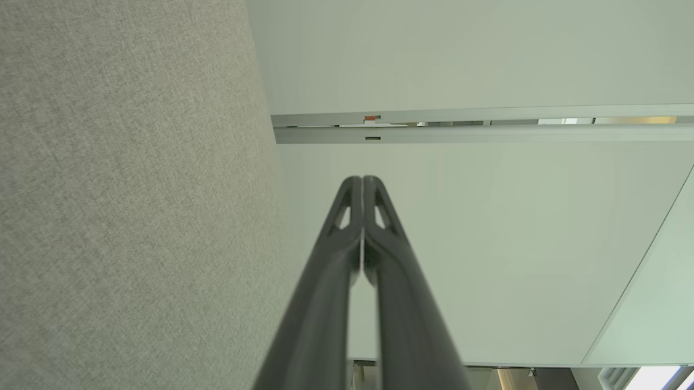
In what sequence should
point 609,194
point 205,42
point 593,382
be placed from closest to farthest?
1. point 205,42
2. point 609,194
3. point 593,382

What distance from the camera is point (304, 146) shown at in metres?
0.78

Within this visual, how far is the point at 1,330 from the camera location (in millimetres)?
132

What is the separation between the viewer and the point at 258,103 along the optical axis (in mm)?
374

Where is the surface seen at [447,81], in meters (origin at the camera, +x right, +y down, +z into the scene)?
(0.209, -0.235, 0.656)

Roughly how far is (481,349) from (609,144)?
2.716 feet

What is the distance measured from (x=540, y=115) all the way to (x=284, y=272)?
24.16 inches

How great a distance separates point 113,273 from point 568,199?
0.91 metres

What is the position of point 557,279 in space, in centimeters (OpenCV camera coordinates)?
(62.0, 24.7, 96.3)

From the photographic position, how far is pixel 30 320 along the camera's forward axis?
143 millimetres

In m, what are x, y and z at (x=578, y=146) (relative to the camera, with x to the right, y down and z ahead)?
(0.522, -0.108, 0.715)

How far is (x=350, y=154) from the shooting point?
2.558 ft

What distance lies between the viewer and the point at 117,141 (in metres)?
0.18

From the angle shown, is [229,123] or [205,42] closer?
[205,42]

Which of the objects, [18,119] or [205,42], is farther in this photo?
[205,42]

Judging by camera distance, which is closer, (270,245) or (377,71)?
(270,245)

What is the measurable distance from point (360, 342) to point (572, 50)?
1.10 meters

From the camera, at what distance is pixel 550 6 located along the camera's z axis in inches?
22.03

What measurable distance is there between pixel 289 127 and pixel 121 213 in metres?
0.59

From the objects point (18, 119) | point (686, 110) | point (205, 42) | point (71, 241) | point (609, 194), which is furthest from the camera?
point (609, 194)

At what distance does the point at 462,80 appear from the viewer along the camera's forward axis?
2.144 ft

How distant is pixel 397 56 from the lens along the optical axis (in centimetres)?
63.6

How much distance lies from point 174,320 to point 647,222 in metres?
1.07
